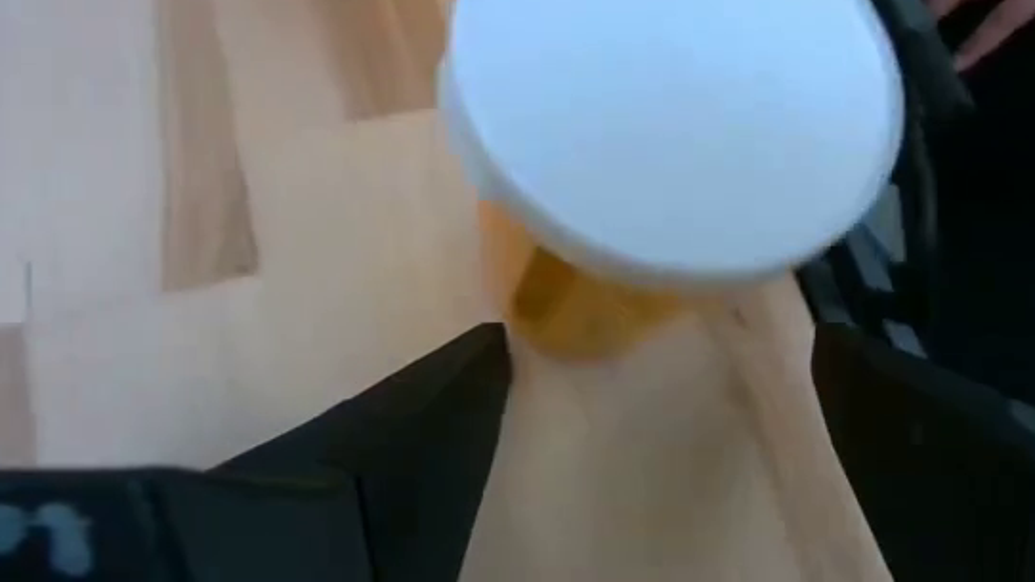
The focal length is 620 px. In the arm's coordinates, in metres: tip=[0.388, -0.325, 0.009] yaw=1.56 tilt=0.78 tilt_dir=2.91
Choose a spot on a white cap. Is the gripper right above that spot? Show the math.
White cap: at (678, 86)
Going straight down, the gripper lands at: (654, 362)
Offset right in the image ≈ -0.014 m (as if seen from straight overhead; perspective puts the point's pixel right of the landing spot)
Offset up in the image ≈ 0.015 m
Image right, in the arm's axes = (cos(yaw), sin(yaw)) = (cos(1.56), sin(1.56)) = (0.011, 1.000)
Image up, in the arm's axes = (-sin(yaw), cos(yaw)) = (-1.000, 0.011)
Move = offset right * image right + offset up * image up = -0.014 * (0.011, 1.000) + 0.015 * (-1.000, 0.011) = (-0.015, -0.014) m
New position = tip + move = (0.388, -0.325) + (-0.015, -0.014) = (0.373, -0.339) m
Distance to move = sqrt((-0.015)^2 + (-0.014)^2) = 0.021 m
Lined up (within 0.02 m)? 0.021 >= 0.02, so no
